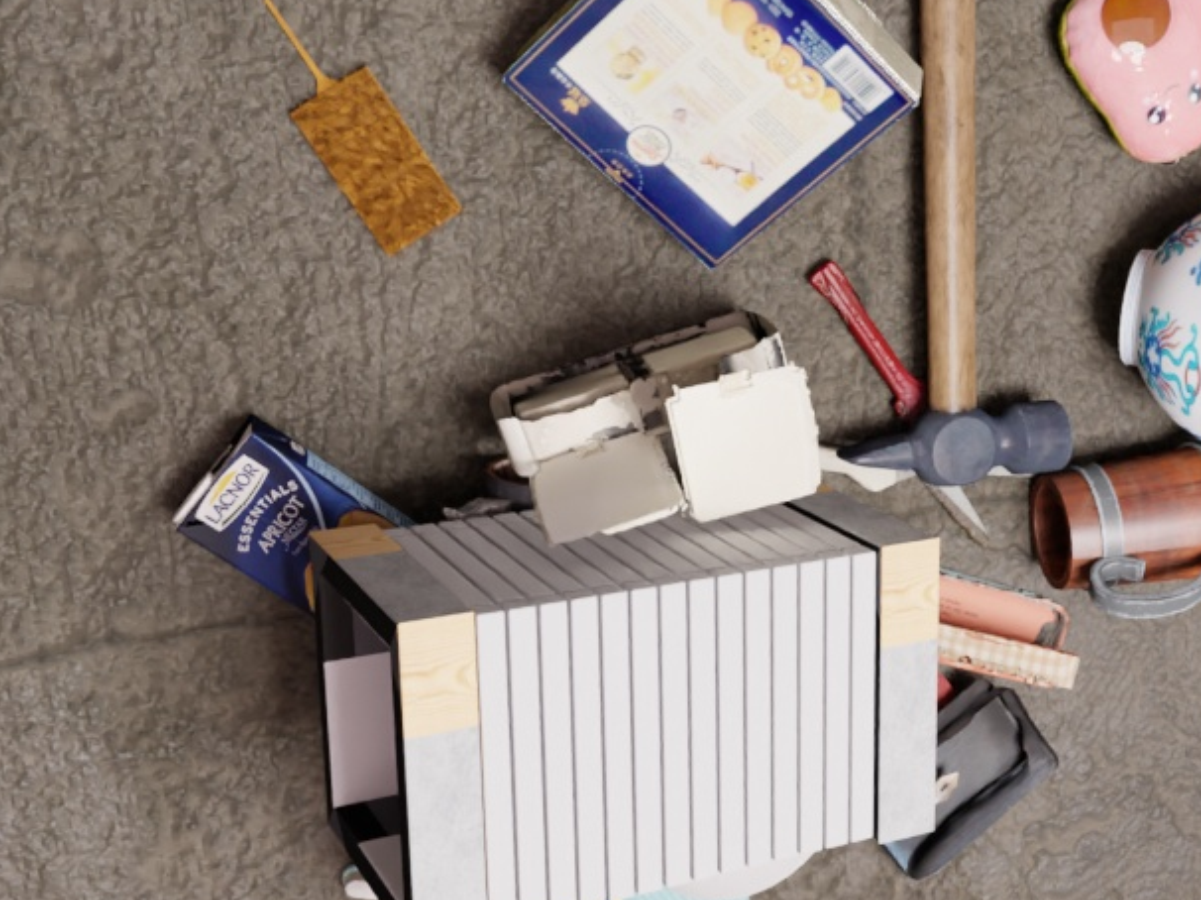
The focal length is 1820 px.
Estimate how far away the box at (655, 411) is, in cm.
86.8
